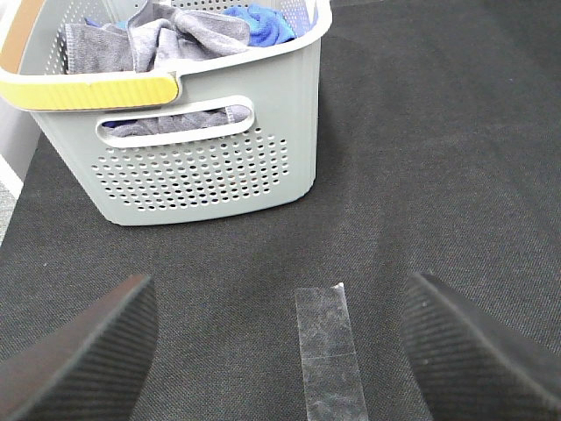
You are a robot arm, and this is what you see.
required lateral move for the grey perforated basket at x=220, y=167: left
required TCP move to reach the grey-purple towel at x=167, y=39: 0.114 m to the left; 0.058 m up; 0.397 m forward
in-plane offset from the tool axis to the yellow handle at x=88, y=88: 0.127 m to the left; 0.032 m up
the grey perforated basket at x=220, y=167 depth along approach from fingertips: 0.264 m
end effector to the yellow handle at x=88, y=88 axial: 0.205 m
